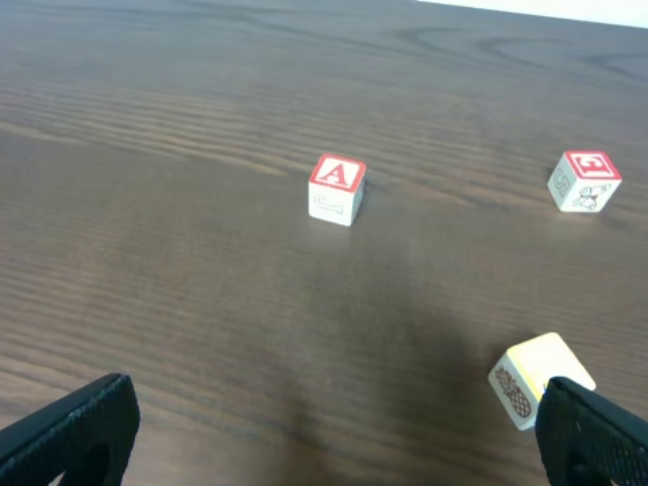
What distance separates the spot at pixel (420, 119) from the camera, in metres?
Depth: 0.369 metres.
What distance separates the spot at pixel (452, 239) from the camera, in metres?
Depth: 0.284 metres.
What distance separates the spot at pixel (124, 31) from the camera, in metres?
Depth: 0.457 metres.
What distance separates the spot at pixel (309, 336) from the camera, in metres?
Depth: 0.237 metres.
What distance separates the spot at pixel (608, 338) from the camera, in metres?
Depth: 0.241 metres.
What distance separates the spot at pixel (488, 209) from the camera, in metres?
Depth: 0.302 metres.
